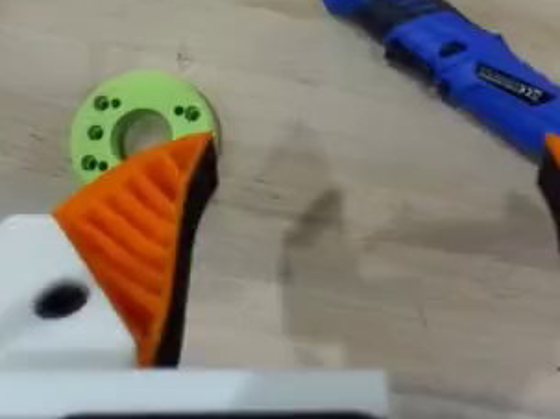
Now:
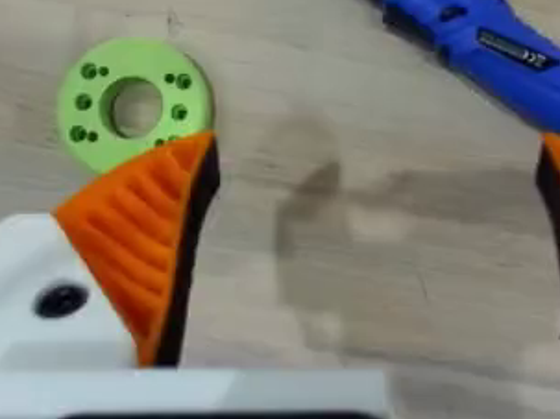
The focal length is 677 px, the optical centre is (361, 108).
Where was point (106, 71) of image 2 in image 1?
[118, 102]
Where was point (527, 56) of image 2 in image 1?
[524, 90]
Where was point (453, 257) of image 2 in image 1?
[453, 288]
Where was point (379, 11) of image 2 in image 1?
[382, 48]
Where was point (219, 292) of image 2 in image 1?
[221, 321]
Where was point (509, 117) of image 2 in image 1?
[507, 151]
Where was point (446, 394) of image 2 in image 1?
out of view
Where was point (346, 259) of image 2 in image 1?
[347, 289]
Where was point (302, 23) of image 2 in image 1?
[307, 58]
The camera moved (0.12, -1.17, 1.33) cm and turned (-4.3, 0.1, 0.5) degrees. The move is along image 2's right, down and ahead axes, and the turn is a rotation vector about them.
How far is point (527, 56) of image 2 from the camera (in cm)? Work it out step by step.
Same point in image 1: (524, 90)
Lens distortion: small
Corrected for the turn = (524, 90) rotated by (4.3, -0.1, -0.5) degrees = (523, 38)
Parallax in y = 38 - 56 = -18 px
Pixels from centre = 38 - 108 = -70 px
Depth = (focal length * move down - pixels from centre * move ahead) / parallax = (677 * (-1.17) - (-70) * 1.33) / (-18) = (-792.09 - (-93.1)) / (-18) = -698.99 / (-18) = 38.8 cm
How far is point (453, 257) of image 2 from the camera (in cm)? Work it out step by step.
Same point in image 1: (453, 288)
Lens distortion: small
Corrected for the turn = (453, 288) rotated by (4.3, -0.1, -0.5) degrees = (452, 234)
Parallax in y = 234 - 257 = -23 px
Pixels from centre = 234 - 108 = 126 px
Depth = (focal length * move down - pixels from centre * move ahead) / parallax = (677 * (-1.17) - 126 * 1.33) / (-23) = (-792.09 - 167.58) / (-23) = -959.67 / (-23) = 41.7 cm
